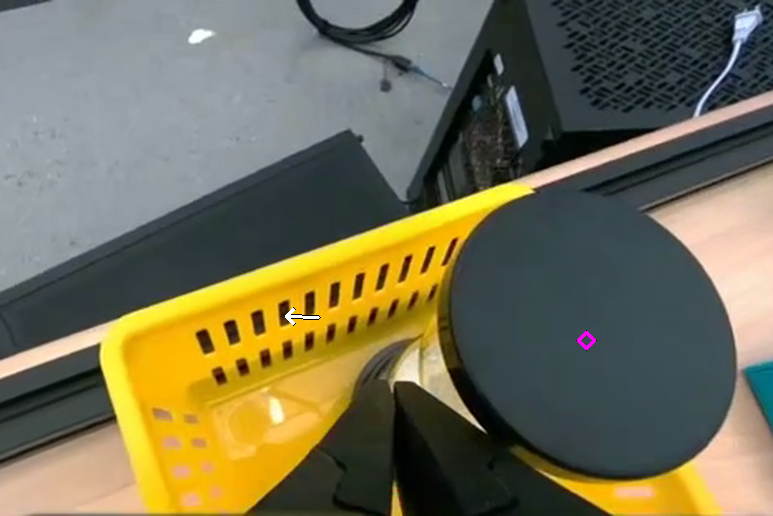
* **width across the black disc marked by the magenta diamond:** 45 mm
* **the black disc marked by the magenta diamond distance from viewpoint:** 80 mm
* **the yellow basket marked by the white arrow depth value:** 143 mm
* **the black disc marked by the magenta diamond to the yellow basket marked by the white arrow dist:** 81 mm
